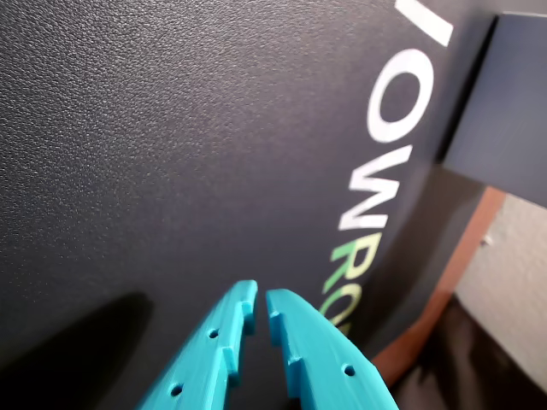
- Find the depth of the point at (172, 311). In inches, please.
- roughly 6.1 inches
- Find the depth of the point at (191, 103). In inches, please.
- roughly 4.6 inches
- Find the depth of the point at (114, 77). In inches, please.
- roughly 3.9 inches
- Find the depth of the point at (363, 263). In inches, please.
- roughly 10.5 inches
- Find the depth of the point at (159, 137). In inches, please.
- roughly 4.5 inches
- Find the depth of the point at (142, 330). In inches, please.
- roughly 5.9 inches
